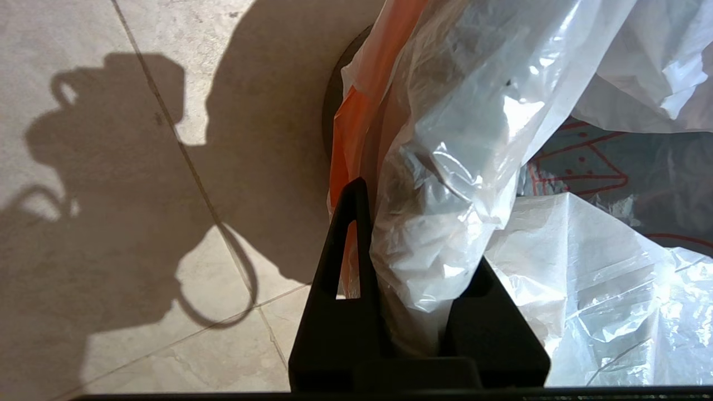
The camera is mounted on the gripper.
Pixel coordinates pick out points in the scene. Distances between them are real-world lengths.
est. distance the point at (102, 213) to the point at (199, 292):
10.5 cm
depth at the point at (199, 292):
33.3 cm
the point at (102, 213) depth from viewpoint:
28.7 cm
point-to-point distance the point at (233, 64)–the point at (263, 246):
16.0 cm
